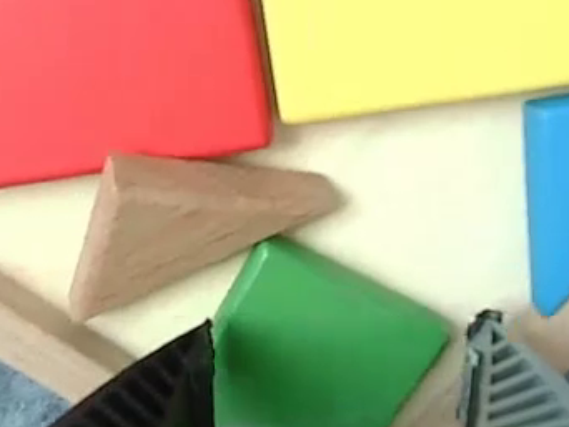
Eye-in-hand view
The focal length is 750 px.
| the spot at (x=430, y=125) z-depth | 0.117 metres. |
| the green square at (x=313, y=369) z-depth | 0.128 metres. |
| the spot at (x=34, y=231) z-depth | 0.125 metres. |
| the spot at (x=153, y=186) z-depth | 0.104 metres. |
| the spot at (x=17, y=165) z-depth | 0.113 metres. |
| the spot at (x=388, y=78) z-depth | 0.107 metres. |
